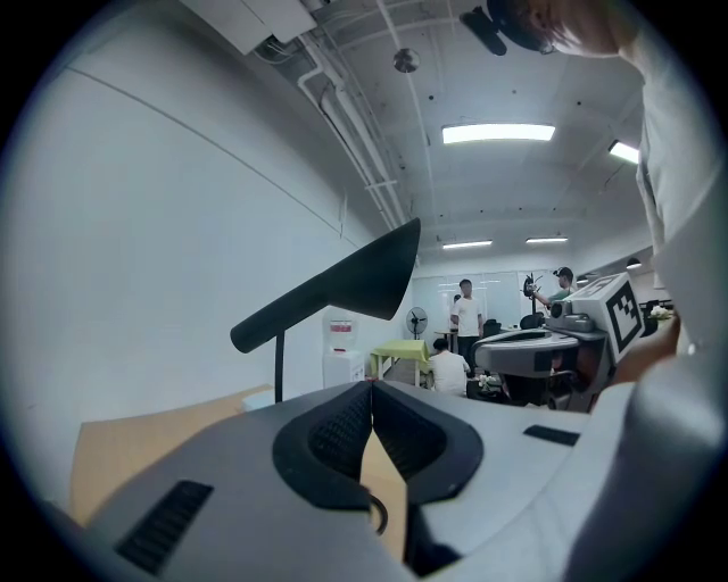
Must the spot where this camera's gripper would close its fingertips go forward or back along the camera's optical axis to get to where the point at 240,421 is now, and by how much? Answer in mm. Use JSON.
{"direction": "back", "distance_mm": 53}

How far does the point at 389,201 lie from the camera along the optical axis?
2.404 metres

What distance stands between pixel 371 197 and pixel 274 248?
2.567 meters

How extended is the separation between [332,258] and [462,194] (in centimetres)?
327.8

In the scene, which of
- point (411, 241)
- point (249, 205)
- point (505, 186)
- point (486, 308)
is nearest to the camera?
point (411, 241)

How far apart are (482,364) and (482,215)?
16.495 ft

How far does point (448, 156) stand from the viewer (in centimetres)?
221.5

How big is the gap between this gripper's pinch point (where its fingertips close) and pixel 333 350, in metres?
1.516

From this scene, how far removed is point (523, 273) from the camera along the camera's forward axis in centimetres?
373.5

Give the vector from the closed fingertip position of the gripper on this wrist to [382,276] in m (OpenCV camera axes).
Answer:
(0.011, -0.073, 0.085)

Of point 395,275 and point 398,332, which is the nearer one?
point 395,275

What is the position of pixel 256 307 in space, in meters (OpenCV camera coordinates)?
(-0.672, 0.085, 0.948)

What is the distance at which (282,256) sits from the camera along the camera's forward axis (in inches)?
45.78

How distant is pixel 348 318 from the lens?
1.529 metres

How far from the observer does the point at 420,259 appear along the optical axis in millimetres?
5032

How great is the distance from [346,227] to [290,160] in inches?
40.86

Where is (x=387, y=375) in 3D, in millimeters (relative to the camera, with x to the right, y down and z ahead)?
(407, 1588, 3114)

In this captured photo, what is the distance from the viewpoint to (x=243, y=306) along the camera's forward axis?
2.853 feet

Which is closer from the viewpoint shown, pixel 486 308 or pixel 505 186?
pixel 505 186

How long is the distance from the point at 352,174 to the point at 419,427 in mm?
2959

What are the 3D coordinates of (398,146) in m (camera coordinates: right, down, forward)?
(0.519, -2.364, 2.221)

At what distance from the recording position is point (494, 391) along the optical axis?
115.0 cm

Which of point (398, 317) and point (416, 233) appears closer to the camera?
point (416, 233)

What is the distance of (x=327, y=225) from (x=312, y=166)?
2.113ft

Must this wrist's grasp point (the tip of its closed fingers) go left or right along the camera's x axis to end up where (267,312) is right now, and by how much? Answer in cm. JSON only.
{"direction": "left", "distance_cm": 14.0}

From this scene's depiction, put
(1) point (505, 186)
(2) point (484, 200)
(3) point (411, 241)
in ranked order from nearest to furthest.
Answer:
(3) point (411, 241)
(1) point (505, 186)
(2) point (484, 200)

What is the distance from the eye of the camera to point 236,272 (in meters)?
0.831
